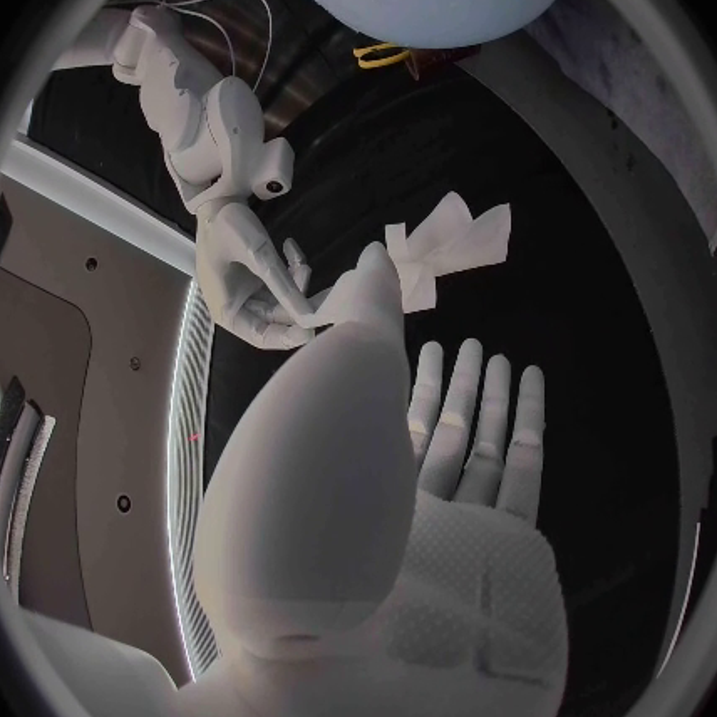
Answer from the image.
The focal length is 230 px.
Q: Estimate depth: the surface at (188, 218).
1) 22.5 inches 2) 45.9 inches
A: 2)
Q: Estimate depth: the surface at (206, 416).
1) 31.3 inches 2) 49.6 inches 3) 78.4 inches
A: 2)
Q: Estimate depth: the surface at (340, 139).
1) 102.6 inches 2) 21.0 inches 3) 60.5 inches 4) 35.7 inches
A: 4)
Q: Estimate depth: the surface at (188, 431).
1) 29.4 inches 2) 107.0 inches 3) 69.6 inches 4) 45.2 inches
A: 4)
Q: Estimate depth: the surface at (166, 387).
1) 42.3 inches 2) 12.4 inches 3) 18.7 inches 4) 28.1 inches
A: 1)
